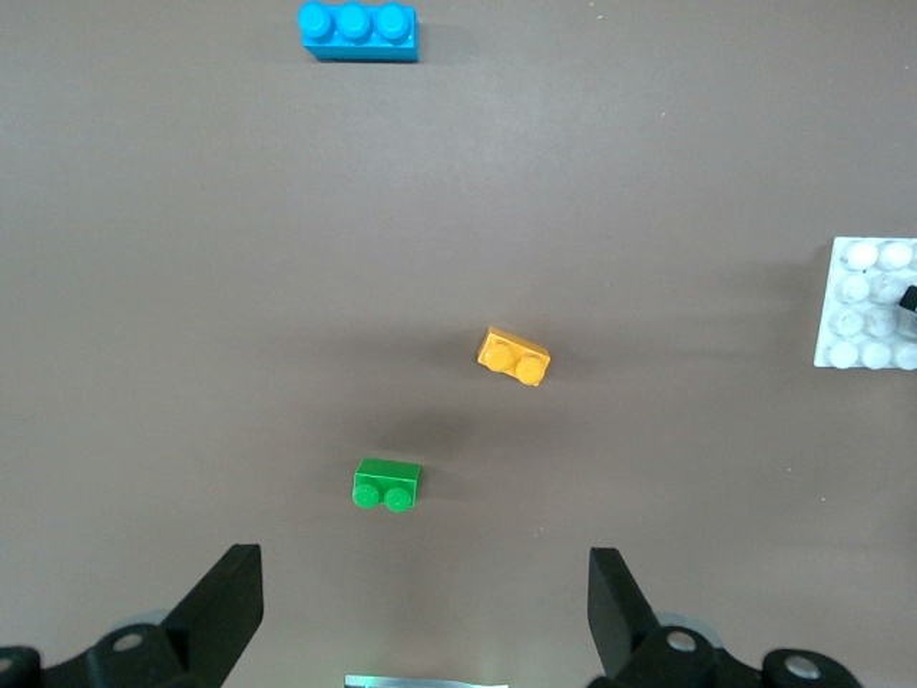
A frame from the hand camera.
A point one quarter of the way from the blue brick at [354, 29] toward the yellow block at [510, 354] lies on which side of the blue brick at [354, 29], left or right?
right
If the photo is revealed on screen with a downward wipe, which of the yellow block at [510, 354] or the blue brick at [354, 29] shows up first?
the blue brick
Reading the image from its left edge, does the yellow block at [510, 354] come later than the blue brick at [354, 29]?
yes
